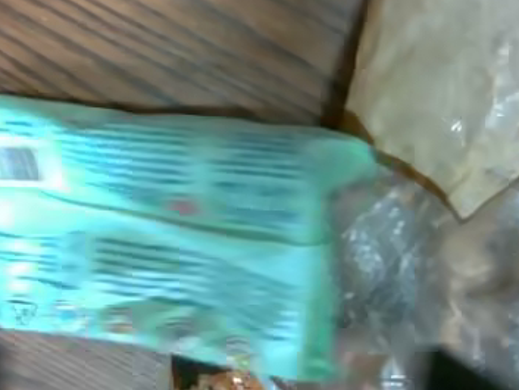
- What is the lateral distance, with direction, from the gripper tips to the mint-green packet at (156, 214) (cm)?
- left 1.8 cm
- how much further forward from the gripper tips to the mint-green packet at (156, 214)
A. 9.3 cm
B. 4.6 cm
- B
